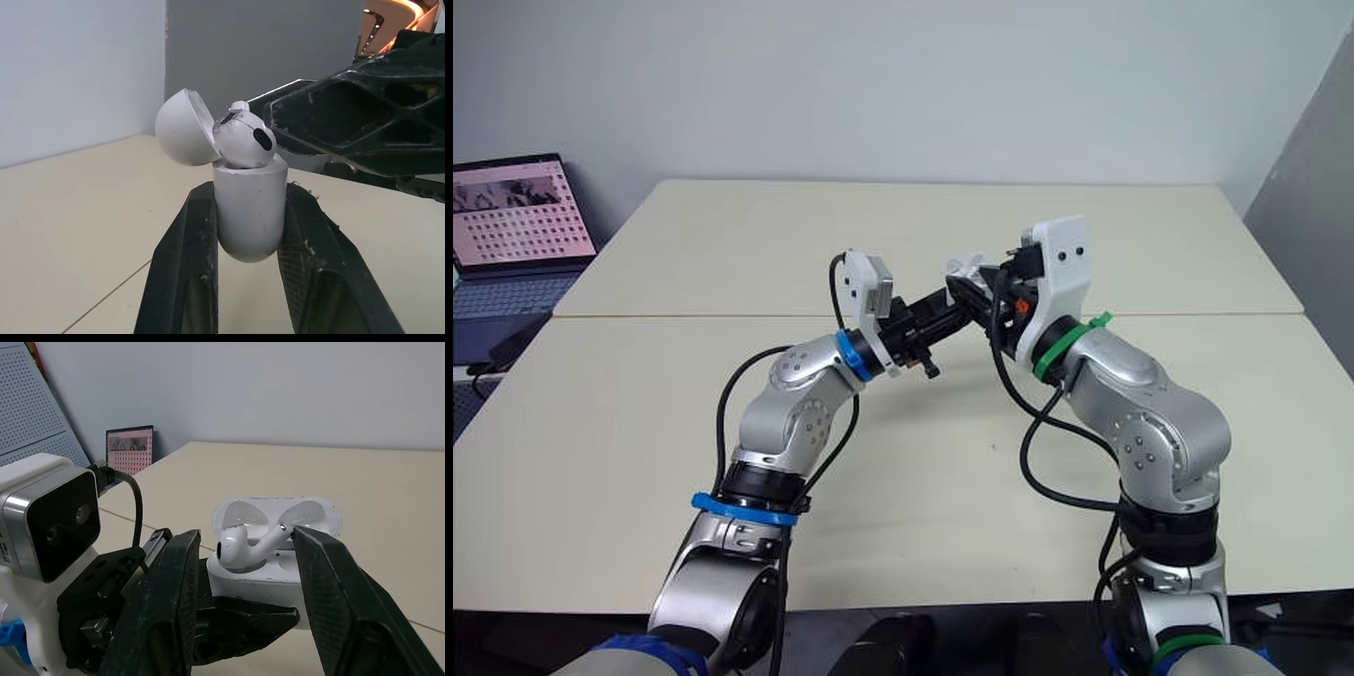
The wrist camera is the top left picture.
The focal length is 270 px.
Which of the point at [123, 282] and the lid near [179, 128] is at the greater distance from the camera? The point at [123, 282]
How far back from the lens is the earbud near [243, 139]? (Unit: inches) About 2.6 in
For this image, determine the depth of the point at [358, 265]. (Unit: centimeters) About 6.0 cm
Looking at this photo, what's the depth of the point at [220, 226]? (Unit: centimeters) About 7.8 cm
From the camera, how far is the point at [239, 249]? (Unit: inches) About 3.0 in
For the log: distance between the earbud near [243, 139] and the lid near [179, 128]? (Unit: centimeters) About 1.6 cm
